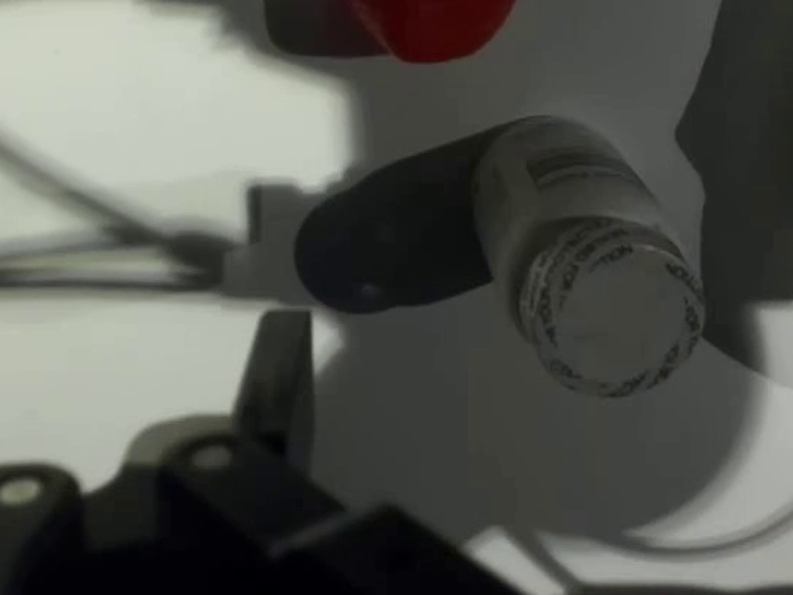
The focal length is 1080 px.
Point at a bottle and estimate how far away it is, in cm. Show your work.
Position in the image: (596, 280)
Edge pixels: (504, 298), (660, 214)
Apparent size = sqrt((660 - 504)**2 + (298 - 214)**2) = 177 px
Real size ~ 4.2 cm
Depth = focal length * real size / apparent size = 1080 * 4.2 / 177 = 25.6 cm
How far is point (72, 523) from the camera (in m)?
0.10
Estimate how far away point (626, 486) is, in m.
0.37
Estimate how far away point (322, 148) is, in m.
0.31
